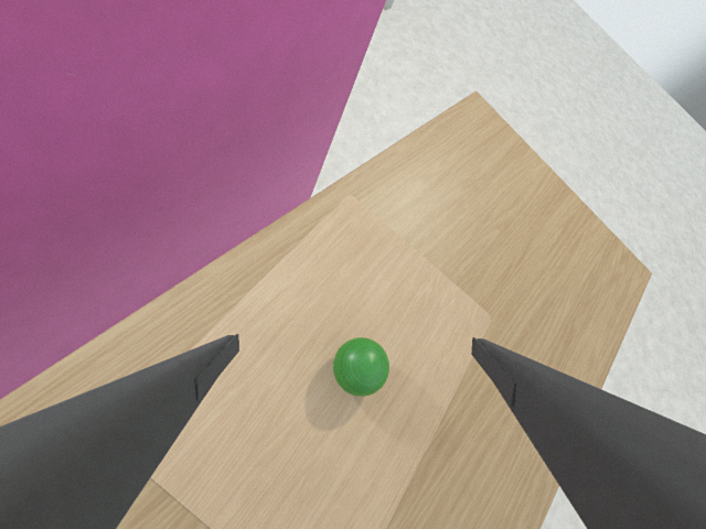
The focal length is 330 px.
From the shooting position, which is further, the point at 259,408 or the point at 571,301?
the point at 571,301

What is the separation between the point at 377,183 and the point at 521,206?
295mm

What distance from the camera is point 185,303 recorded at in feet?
1.267

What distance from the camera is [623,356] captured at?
6.047ft

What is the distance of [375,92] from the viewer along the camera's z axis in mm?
1957

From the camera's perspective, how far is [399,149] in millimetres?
583

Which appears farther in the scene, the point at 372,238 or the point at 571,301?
the point at 571,301

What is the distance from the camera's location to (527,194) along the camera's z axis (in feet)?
2.131

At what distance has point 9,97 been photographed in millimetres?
388

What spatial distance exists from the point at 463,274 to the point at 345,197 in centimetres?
22.4

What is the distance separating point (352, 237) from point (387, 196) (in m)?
0.103

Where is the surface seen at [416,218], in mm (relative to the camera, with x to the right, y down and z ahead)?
(103, -75, 540)

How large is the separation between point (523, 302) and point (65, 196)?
0.784 m

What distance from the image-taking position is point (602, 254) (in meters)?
0.659

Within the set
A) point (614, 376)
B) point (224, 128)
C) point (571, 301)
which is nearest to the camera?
point (571, 301)

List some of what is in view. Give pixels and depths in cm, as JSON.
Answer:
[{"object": "ball", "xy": [361, 367], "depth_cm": 35.8}]

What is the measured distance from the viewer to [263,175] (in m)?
1.001

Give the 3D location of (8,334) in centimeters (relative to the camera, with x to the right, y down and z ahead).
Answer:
(-76.7, 15.6, 73.6)
